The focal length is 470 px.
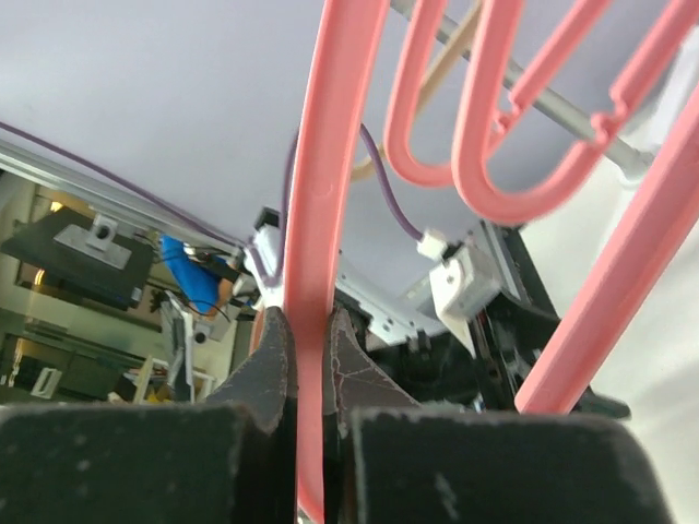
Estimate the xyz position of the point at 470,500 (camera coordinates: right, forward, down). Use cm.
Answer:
(0.8, 3.1, 1.5)

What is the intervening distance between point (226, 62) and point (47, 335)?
464.4cm

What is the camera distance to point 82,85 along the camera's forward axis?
0.66 metres

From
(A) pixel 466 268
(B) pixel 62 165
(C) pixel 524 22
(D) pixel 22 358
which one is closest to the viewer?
(A) pixel 466 268

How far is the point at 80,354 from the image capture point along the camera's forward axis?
4391 millimetres

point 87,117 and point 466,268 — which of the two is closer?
point 466,268

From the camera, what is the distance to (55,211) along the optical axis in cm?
81.5

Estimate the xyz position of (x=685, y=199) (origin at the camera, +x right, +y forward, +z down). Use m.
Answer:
(0.084, 0.123, -0.016)

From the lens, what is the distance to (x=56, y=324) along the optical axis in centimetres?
432.7

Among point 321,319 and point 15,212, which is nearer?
point 321,319

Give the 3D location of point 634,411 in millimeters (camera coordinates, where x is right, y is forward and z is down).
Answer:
(298, 514, 157)

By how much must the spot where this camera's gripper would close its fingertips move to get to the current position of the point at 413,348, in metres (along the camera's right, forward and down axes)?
(0.066, 0.260, 0.057)

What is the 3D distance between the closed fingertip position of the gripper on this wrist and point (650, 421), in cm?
49.0

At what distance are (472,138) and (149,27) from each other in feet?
1.89

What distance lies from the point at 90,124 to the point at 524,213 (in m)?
0.70

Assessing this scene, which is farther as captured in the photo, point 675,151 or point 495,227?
point 495,227

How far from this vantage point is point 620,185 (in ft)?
2.00

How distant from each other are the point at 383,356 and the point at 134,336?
4.87m

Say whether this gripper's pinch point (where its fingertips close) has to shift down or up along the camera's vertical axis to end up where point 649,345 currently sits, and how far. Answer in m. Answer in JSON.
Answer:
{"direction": "down", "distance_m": 0.072}

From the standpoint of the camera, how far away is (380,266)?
92.8 centimetres

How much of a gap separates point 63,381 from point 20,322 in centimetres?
68.4

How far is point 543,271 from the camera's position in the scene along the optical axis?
2.279 ft

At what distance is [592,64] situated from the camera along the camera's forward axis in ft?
2.19

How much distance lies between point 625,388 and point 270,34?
0.60m

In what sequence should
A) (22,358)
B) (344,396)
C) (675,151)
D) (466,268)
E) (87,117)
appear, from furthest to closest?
(22,358)
(87,117)
(466,268)
(675,151)
(344,396)

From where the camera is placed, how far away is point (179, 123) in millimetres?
711

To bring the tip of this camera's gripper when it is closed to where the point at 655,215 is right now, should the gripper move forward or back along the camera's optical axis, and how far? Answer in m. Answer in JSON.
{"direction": "back", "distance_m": 0.023}
